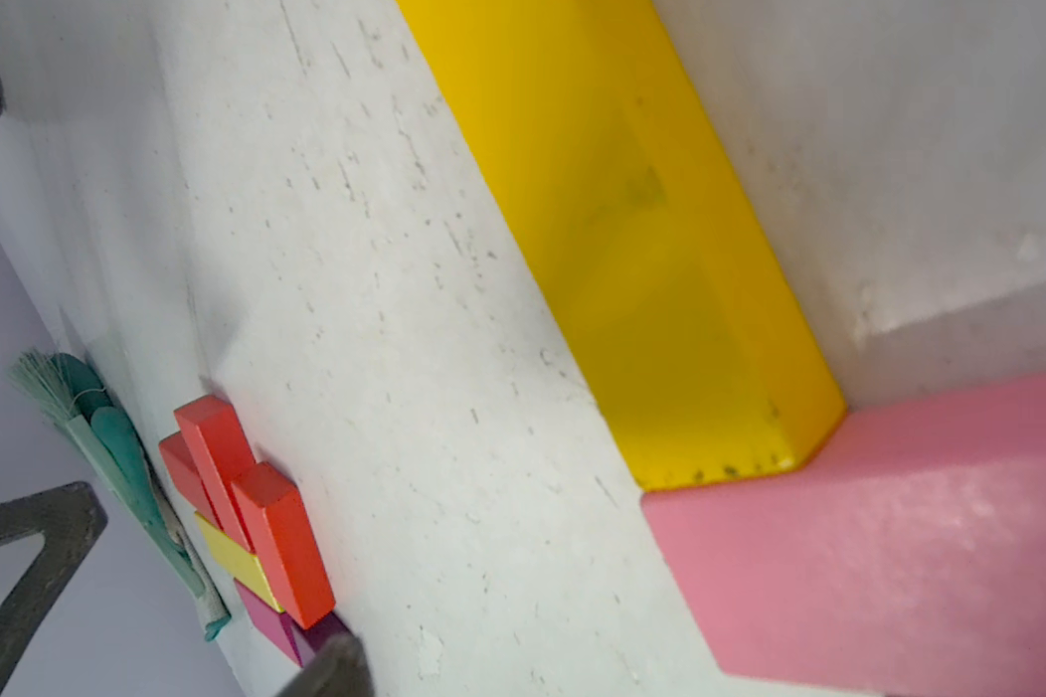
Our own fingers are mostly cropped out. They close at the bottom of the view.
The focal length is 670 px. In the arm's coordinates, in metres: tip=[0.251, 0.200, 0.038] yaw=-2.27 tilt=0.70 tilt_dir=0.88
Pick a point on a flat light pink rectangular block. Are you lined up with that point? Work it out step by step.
Flat light pink rectangular block: pixel (952, 542)
Spot straight below the gripper: (677, 613)
Gap right in the picture ≈ 0.032 m
Gap up in the picture ≈ 0.036 m
Picture right, in the arm's axes = (cos(yaw), sin(yaw)) = (cos(-2.27), sin(-2.27)) = (-0.644, -0.765)
Picture up, in the arm's axes = (-sin(yaw), cos(yaw)) = (0.765, -0.644)
Move = gap right × picture right + gap up × picture up = 0.032 × (-0.644, -0.765) + 0.036 × (0.765, -0.644) = (0.007, -0.048) m
New position = tip + move = (0.251, 0.200) + (0.007, -0.048) = (0.258, 0.152) m
Length of the move = √(0.007² + (-0.048)²) = 0.049 m
Lined up (within 0.02 m)? 0.049 ≥ 0.02, so no
